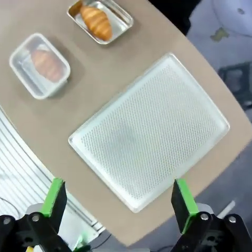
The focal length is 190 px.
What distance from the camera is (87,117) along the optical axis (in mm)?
544

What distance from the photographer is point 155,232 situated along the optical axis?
1.482 m

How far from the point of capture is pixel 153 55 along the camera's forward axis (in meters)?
0.544

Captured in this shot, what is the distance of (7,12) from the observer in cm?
52.4

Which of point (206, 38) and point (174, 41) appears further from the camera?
point (206, 38)

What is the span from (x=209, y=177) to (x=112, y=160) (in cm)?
31.6

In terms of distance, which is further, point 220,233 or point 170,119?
point 170,119

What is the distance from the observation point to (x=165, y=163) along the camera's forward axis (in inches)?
21.66

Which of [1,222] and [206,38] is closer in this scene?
[1,222]

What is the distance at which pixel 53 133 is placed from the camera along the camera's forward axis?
1.780ft

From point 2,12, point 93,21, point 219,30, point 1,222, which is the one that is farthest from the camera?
point 219,30

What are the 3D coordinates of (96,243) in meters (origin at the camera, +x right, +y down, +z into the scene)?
(-0.254, 1.056, 1.469)

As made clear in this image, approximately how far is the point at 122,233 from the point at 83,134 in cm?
34.9

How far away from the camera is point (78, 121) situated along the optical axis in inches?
21.40

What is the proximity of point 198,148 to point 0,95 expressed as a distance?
666 mm

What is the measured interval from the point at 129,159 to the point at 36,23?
547 mm

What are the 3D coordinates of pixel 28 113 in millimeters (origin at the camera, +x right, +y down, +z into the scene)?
(-305, -40, 539)

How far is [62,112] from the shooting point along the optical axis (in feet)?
1.777

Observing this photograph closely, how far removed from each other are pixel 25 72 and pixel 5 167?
0.420 meters

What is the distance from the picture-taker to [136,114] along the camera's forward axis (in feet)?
1.790

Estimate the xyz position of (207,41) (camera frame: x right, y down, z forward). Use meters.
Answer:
(0.714, -0.737, 1.447)

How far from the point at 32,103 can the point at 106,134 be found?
253 millimetres

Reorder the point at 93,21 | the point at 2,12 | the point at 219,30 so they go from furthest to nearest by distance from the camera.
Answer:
the point at 219,30, the point at 2,12, the point at 93,21
